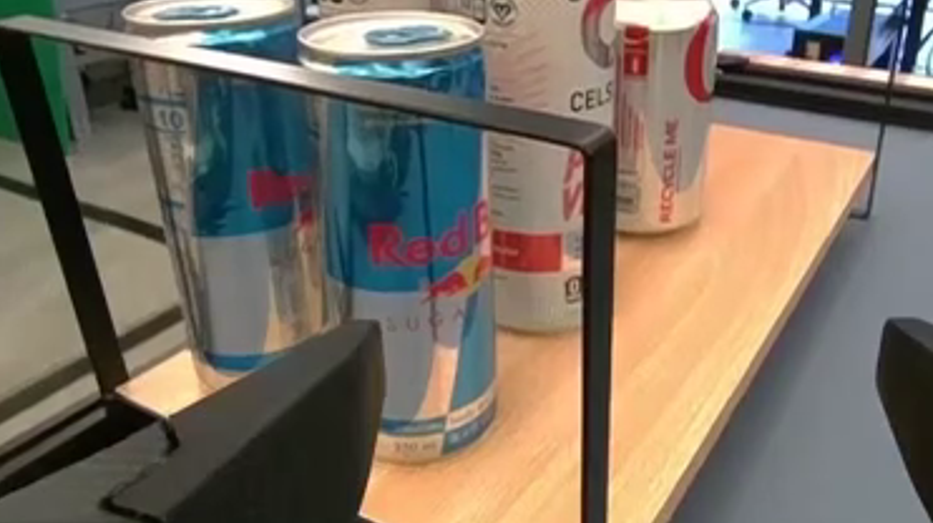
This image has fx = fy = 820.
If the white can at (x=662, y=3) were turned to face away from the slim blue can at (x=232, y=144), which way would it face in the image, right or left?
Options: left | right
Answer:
right
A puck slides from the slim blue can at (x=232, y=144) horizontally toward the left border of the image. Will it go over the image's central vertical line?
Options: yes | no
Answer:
no
